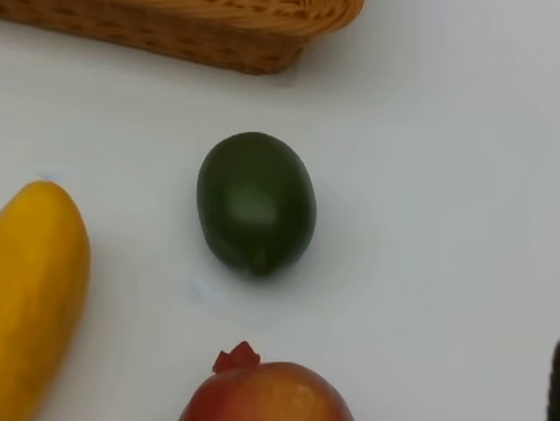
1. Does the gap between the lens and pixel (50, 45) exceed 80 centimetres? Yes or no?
No.
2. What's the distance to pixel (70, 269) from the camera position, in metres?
0.394 metres.
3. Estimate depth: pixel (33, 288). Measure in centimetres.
37.3 centimetres.
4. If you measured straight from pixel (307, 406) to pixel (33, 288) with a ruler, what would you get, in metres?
0.118 metres.
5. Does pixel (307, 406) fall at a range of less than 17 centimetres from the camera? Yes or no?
No.
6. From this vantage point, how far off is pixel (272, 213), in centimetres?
43.0 centimetres.
